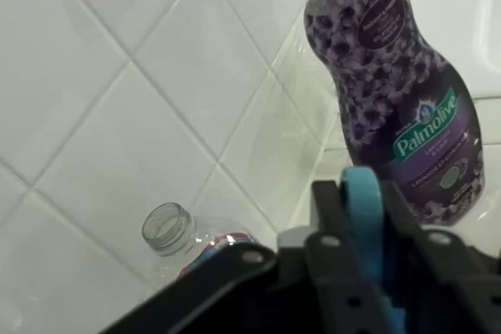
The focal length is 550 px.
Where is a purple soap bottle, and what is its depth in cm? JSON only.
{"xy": [397, 93], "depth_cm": 35.8}
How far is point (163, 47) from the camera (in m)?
0.403
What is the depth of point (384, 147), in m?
0.377
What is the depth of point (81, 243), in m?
0.347
